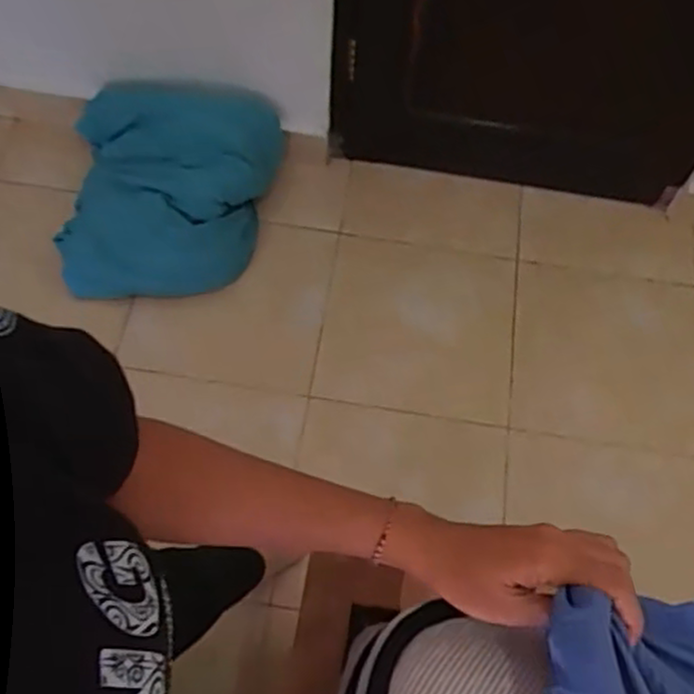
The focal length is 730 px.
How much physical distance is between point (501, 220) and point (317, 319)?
17.11 inches

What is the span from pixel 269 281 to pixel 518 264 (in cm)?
53.0

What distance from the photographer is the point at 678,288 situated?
1.471 meters

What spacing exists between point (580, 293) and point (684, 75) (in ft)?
1.505

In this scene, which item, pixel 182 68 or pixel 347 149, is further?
pixel 347 149

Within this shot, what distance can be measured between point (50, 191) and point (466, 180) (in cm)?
91.9

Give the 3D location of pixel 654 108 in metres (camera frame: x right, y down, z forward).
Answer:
(0.614, -0.478, 1.456)

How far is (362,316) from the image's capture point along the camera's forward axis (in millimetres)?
1541

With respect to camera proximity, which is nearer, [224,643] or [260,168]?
[224,643]

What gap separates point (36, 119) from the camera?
1669mm

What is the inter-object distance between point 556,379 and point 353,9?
2.588 feet

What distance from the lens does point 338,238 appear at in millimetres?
1558

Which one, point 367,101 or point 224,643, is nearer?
point 224,643

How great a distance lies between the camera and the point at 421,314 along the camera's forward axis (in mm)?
1516

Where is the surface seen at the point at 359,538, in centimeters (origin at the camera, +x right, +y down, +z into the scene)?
(0.8, 12.2, 46.5)

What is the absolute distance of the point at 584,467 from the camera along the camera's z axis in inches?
52.33

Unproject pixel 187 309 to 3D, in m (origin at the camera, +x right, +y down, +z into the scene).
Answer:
(-0.317, -0.075, 1.449)

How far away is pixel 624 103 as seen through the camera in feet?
4.759

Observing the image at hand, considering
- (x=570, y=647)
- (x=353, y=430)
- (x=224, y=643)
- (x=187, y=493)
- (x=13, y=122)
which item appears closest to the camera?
(x=570, y=647)

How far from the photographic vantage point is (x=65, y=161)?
5.357 ft

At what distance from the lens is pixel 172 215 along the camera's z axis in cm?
143.8

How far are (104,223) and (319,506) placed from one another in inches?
46.11

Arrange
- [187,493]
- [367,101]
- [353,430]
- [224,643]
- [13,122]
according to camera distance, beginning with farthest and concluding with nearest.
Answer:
[13,122] → [367,101] → [353,430] → [224,643] → [187,493]
